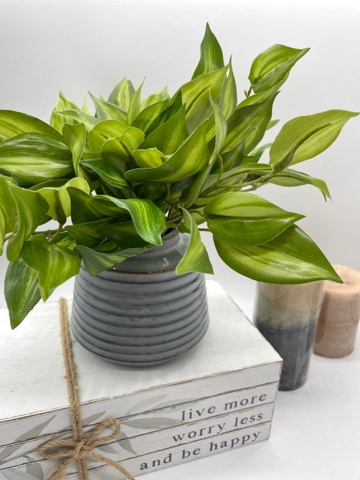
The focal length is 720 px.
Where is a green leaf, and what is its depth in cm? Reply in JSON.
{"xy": [280, 260], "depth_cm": 54.3}
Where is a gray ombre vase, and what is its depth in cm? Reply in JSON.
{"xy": [141, 307], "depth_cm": 59.6}
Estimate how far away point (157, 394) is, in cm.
61.6
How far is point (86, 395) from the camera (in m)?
0.603
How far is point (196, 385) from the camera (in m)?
0.627
